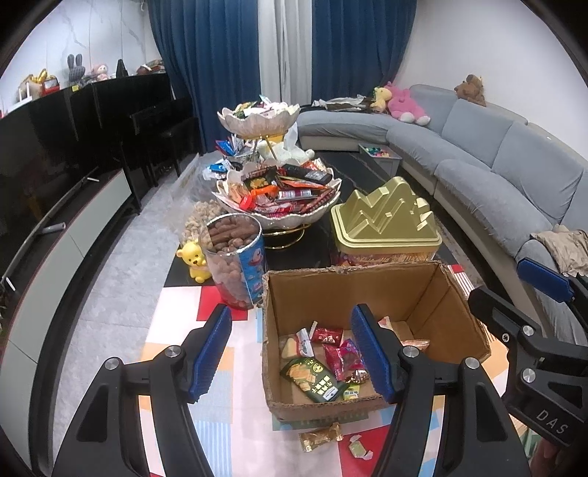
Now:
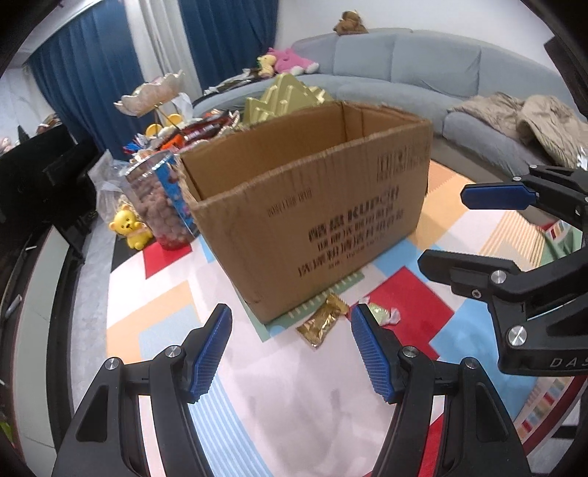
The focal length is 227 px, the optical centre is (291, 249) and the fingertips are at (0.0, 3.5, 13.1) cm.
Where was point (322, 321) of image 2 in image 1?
[318, 438]
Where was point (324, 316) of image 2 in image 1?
[322, 436]
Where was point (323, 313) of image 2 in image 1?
[323, 434]
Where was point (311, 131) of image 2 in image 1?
[398, 285]
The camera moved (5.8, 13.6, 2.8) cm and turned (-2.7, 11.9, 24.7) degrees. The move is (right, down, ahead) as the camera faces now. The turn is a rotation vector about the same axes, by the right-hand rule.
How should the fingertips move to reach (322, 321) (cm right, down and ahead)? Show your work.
In image 1: (318, 438)
Lens distortion: too large to triangulate
Estimated depth ≈ 20.8 cm
Right of the camera ≈ 3.0 cm
Down from the camera ≈ 6.9 cm
From the fingertips = (right, down, depth) - fingertips = (3.0, 6.9, 20.8) - (0.0, 3.5, 13.1) = (3.0, 3.4, 7.7) cm
Between the fingers? no
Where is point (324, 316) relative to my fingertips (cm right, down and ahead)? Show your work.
In image 1: (322, 436)
Lens distortion: too large to triangulate
Estimated depth ≈ 21.0 cm
Right of the camera ≈ 3.2 cm
Down from the camera ≈ 6.5 cm
From the fingertips = (right, down, depth) - fingertips = (3.2, 6.5, 21.0) - (0.0, 3.5, 13.1) = (3.2, 3.0, 7.9) cm
Between the fingers? no
